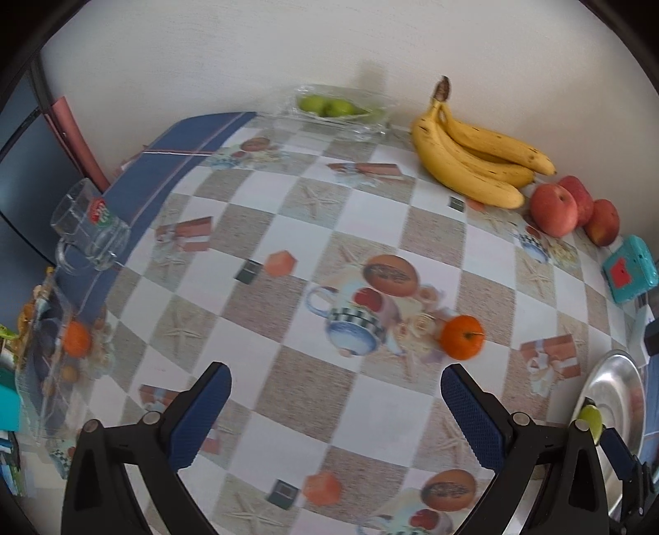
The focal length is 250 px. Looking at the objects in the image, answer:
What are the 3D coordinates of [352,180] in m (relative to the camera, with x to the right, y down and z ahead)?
(0.022, -0.128, 0.276)

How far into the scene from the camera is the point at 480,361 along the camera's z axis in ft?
0.61

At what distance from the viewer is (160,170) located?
332mm

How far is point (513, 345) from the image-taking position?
0.613ft

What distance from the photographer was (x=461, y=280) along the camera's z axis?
0.711ft

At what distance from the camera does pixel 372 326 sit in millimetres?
205

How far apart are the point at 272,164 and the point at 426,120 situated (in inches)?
8.12

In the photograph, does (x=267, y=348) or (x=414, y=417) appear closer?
(x=414, y=417)

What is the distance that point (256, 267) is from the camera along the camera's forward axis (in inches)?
9.14

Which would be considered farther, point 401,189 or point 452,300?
point 401,189

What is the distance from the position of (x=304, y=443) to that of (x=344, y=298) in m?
0.12

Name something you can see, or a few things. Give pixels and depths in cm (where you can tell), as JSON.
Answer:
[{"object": "tangerine", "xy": [461, 337], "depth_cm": 17.0}, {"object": "teal box", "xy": [628, 268]}, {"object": "glass mug", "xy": [88, 224]}]

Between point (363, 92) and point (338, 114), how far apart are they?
0.214 feet

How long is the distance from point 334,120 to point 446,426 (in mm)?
339

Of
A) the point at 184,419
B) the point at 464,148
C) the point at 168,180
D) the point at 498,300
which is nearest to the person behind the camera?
the point at 184,419

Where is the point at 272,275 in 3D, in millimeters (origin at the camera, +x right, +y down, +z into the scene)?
(-57, -13, 228)

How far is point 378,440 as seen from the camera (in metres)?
0.17

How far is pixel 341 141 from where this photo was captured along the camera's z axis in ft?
1.06
